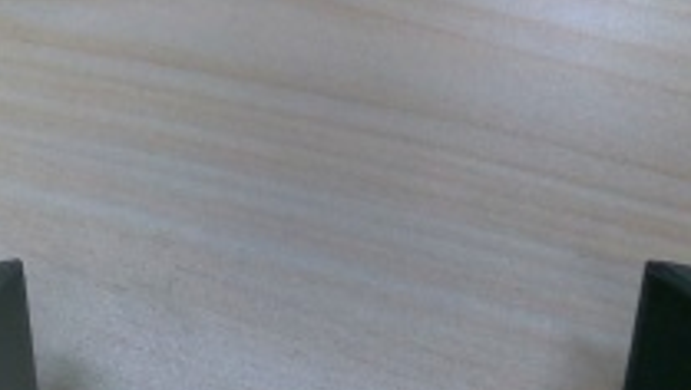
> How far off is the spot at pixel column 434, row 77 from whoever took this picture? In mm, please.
~138 mm
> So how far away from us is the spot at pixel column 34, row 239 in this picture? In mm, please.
~112 mm
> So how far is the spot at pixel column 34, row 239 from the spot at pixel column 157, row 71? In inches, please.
~1.6 in
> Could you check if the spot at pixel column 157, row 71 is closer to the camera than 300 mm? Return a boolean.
true
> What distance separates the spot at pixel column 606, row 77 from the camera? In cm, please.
~14.3 cm
